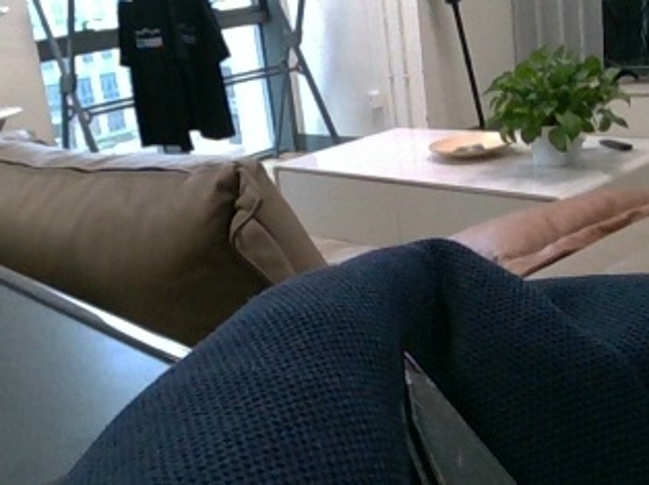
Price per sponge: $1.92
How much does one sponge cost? One sponge costs $1.92.
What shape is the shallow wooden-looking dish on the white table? Round
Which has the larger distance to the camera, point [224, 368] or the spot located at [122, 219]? It would be the spot located at [122, 219].
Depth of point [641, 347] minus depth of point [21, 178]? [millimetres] Something like -843 millimeters.
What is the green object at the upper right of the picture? It is a leafy potted plant.
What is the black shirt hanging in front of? A window
